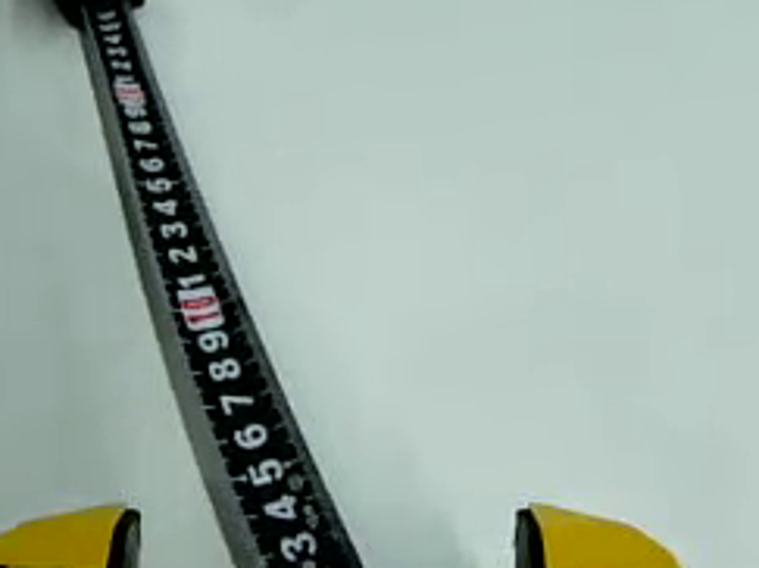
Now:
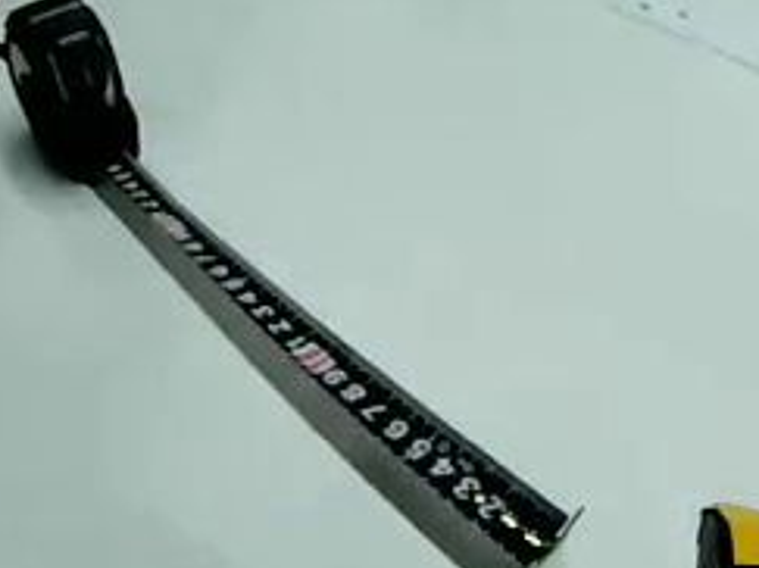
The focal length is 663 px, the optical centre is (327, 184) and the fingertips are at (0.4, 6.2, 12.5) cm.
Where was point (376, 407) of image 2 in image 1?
[241, 397]
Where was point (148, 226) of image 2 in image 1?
[107, 92]
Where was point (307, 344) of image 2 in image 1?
[203, 288]
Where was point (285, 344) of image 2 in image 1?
[176, 282]
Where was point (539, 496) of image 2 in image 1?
out of view
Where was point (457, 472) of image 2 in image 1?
[297, 521]
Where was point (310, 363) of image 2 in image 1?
[193, 315]
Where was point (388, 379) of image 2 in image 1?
[269, 363]
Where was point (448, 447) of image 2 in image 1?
[300, 485]
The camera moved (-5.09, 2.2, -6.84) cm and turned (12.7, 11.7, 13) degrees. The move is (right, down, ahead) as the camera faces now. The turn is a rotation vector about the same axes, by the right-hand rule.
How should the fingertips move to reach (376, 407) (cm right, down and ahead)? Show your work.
Match in image 1: (241, 397)
Lens distortion: small
Without the rotation = (241, 397) rotated by (-12.7, -11.7, -13) degrees = (158, 622)
Disparity in x = 158 - 376 = -218 px
Pixels from centre = 158 - 327 = -169 px
Depth = (focal length · move right - pixels from centre · move ahead) / disparity = (663 · (-5.09) - (-169) · (-6.84)) / (-218) = (-3374.67 - 1155.96) / (-218) = -4530.63 / (-218) = 20.8 cm
Right of the camera ≈ 1.6 cm
Down from the camera ≈ 7.3 cm
Offset = (right, down, depth) - fingertips = (1.6, 7.3, 20.8) - (0.4, 6.2, 12.5) = (1.2, 1.1, 8.3) cm
Between the fingers? no
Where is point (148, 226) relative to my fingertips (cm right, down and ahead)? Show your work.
Match in image 1: (107, 92)
Lens distortion: small
Without the rotation = (107, 92) rotated by (-12.7, -11.7, -13) degrees = (-56, 311)
Disparity in x = -56 - 148 = -204 px
Pixels from centre = -56 - 327 = -383 px
Depth = (focal length · move right - pixels from centre · move ahead) / disparity = (663 · (-5.09) - (-383) · (-6.84)) / (-204) = (-3374.67 - 2619.72) / (-204) = -5994.39 / (-204) = 29.4 cm
Right of the camera ≈ -8.2 cm
Down from the camera ≈ 1.9 cm
Offset = (right, down, depth) - fingertips = (-8.2, 1.9, 29.4) - (0.4, 6.2, 12.5) = (-8.6, -4.3, 16.9) cm
Between the fingers? no
